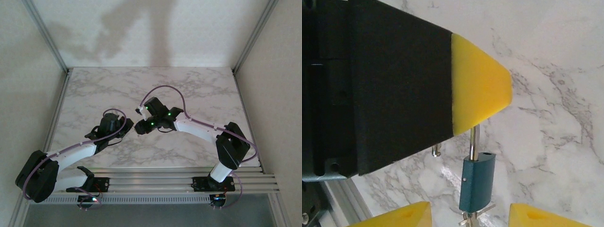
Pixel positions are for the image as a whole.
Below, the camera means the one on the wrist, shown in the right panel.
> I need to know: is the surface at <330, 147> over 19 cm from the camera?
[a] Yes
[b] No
[b] No
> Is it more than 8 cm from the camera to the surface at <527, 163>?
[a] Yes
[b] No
[a] Yes
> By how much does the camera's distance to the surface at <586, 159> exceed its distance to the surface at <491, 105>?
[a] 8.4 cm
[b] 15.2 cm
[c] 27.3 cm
[a] 8.4 cm
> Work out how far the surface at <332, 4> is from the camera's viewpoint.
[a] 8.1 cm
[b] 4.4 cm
[a] 8.1 cm
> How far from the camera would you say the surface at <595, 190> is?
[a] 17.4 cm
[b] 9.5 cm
[a] 17.4 cm
